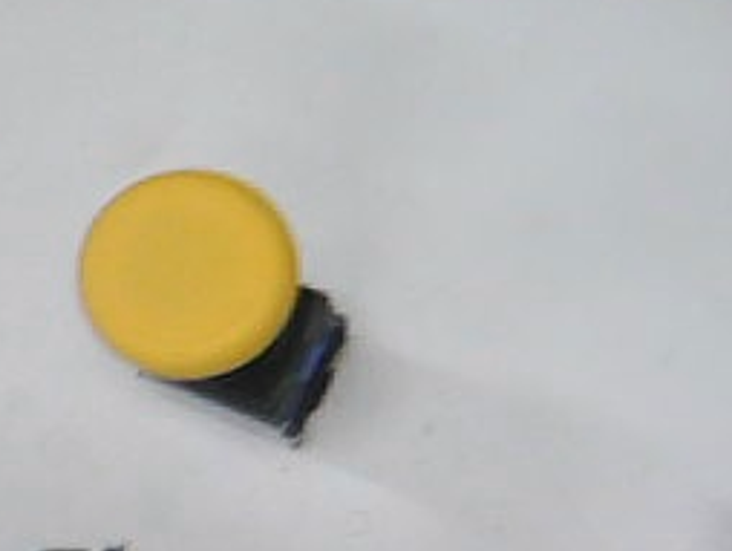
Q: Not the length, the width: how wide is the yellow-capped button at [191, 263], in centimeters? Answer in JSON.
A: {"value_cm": 3.8}
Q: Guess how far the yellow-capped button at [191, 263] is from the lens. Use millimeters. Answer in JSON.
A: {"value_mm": 250}
